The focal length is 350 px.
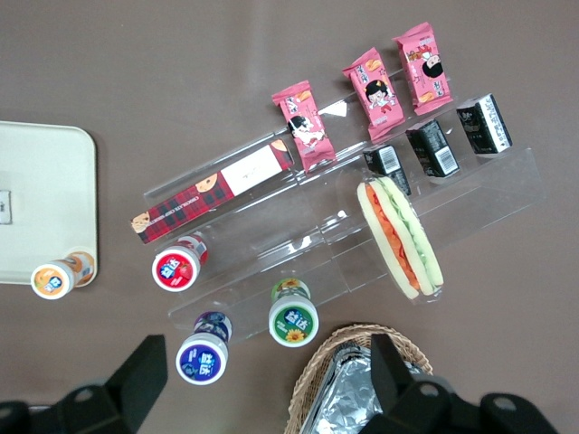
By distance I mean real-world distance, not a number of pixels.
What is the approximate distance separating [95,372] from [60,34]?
56.9 centimetres

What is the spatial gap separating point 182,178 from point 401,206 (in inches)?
14.06

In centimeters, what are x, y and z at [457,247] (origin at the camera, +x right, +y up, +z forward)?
(29.0, -5.3, 61.5)

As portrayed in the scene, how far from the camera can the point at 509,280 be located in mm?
629

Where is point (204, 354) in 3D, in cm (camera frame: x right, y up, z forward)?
(-9.6, -14.9, 37.7)

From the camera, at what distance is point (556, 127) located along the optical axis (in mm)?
588

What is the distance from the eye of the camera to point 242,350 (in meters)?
0.626

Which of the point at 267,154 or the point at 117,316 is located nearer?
the point at 267,154

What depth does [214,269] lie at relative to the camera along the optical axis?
1.964 ft

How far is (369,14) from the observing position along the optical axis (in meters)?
0.546

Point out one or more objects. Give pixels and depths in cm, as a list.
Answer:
- sandwich (402,237): 38.2 cm
- cream tray (46,180): 56.3 cm

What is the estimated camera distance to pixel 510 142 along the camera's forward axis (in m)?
0.449

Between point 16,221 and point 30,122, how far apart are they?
164 mm

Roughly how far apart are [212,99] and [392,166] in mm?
306

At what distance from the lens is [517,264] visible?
0.625 m

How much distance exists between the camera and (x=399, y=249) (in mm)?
382

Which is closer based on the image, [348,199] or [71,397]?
[71,397]

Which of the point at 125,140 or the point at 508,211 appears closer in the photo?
the point at 508,211
